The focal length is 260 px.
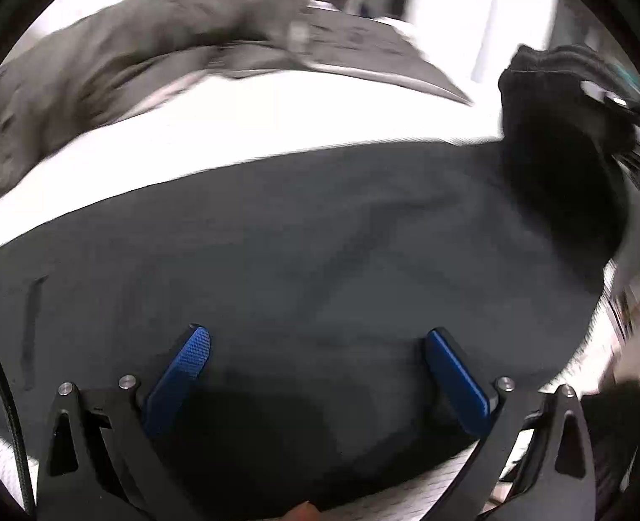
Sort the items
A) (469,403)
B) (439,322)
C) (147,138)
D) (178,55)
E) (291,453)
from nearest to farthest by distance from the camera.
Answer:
(469,403)
(291,453)
(439,322)
(147,138)
(178,55)

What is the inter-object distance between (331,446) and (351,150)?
8.31 inches

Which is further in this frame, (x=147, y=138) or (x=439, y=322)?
(x=147, y=138)

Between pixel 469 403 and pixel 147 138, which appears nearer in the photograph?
pixel 469 403

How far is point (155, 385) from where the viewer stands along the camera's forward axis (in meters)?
0.07

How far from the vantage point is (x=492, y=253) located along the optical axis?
160mm

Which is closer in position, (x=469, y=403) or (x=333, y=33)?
(x=469, y=403)

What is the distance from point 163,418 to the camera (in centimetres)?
6.3

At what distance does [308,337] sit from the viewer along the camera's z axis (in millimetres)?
124

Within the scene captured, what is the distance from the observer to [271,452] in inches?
3.71

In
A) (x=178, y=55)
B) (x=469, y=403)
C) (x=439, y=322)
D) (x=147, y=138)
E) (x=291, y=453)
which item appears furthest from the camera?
(x=178, y=55)

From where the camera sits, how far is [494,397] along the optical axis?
0.06 meters

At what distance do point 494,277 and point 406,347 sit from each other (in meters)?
0.08

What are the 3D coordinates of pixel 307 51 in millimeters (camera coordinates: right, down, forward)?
(-31, -504, 479)

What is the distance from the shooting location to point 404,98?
0.39m

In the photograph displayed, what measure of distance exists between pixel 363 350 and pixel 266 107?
0.35 m

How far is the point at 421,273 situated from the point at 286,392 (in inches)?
3.94

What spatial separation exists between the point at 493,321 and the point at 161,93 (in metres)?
0.67

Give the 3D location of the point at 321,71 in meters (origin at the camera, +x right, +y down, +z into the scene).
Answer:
(0.003, -0.427, 0.477)

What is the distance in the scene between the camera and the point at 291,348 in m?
0.12

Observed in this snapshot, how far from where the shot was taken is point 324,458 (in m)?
0.09

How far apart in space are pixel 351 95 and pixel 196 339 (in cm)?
42.0

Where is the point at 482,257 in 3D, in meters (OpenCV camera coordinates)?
(0.114, -0.002, 0.156)
